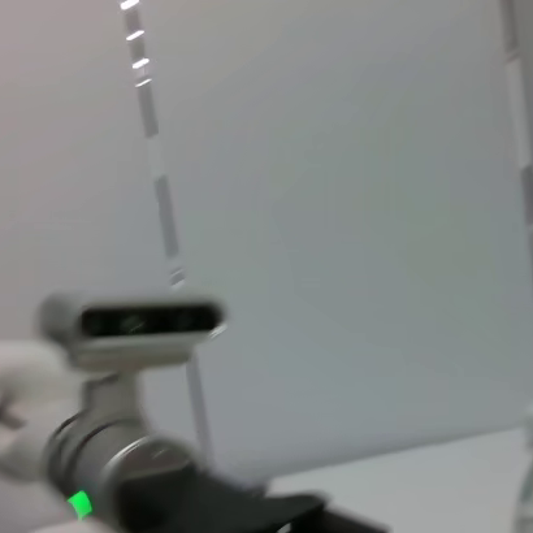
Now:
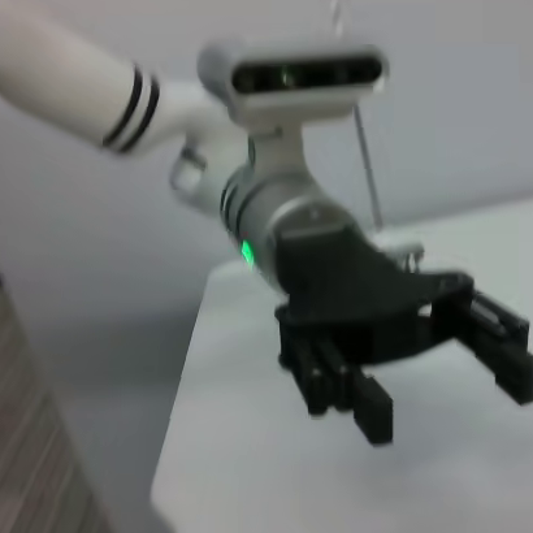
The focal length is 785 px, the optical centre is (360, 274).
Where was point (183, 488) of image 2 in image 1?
out of view
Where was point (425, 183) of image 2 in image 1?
[260, 443]
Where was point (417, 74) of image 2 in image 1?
[255, 337]
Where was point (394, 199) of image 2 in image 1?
[227, 459]
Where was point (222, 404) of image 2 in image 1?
out of view
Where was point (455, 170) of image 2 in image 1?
[290, 430]
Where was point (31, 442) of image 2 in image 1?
out of view
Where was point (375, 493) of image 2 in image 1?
out of view
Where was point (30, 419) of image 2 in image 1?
out of view
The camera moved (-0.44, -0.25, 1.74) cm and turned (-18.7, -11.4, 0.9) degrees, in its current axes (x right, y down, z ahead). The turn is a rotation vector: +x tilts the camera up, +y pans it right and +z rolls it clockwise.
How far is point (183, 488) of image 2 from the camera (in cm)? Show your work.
Match in image 1: out of view, so can't triangulate
Estimated depth ≈ 48.8 cm
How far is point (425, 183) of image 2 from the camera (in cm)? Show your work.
Match in image 1: (260, 443)
Lens distortion: small
Without the rotation = (260, 443) rotated by (18.7, 11.4, -0.9) degrees = (419, 183)
Shift in x = 419 − 425 = -6 px, too small to triangulate
Estimated depth ≈ 86.1 cm
